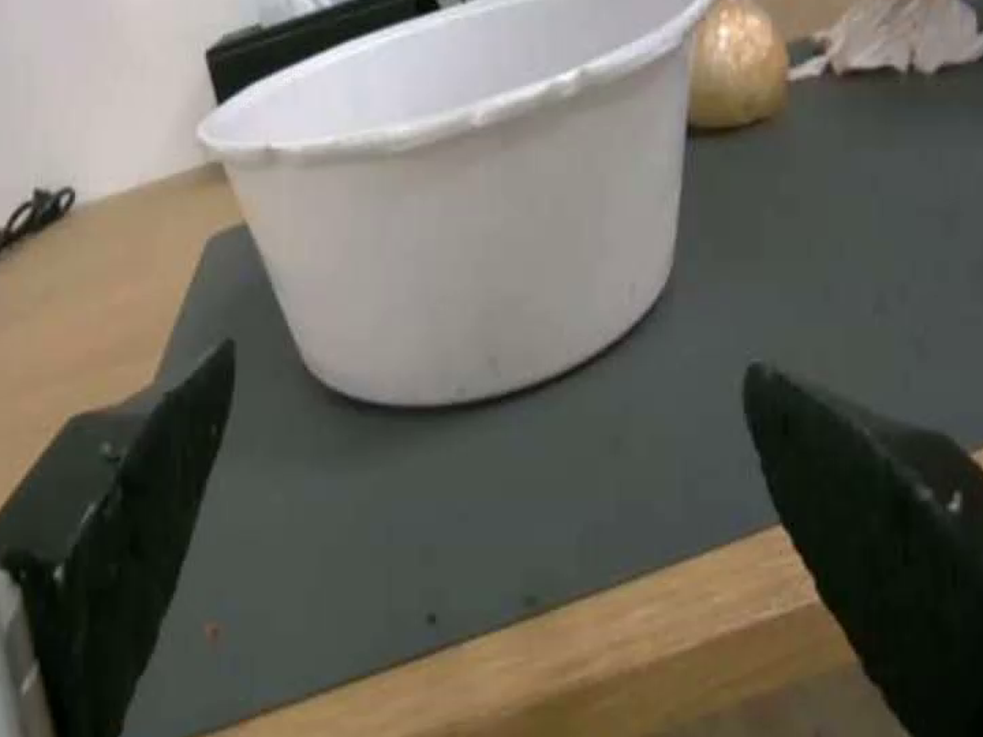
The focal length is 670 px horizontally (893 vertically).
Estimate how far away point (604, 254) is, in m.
0.242
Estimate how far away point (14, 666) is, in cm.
7.0
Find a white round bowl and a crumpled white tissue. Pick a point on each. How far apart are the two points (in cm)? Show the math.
White round bowl: at (475, 182), depth ≈ 21.3 cm
Crumpled white tissue: at (901, 26), depth ≈ 44.2 cm
Difference across the image ≈ 32.8 cm
Depth difference = 44.2 - 21.3 = 22.9 cm
Straight-line distance = √(difference across the image² + depth difference²) = √(32.8² + 22.9²) = 40.0 cm
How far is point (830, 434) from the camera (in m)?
0.098
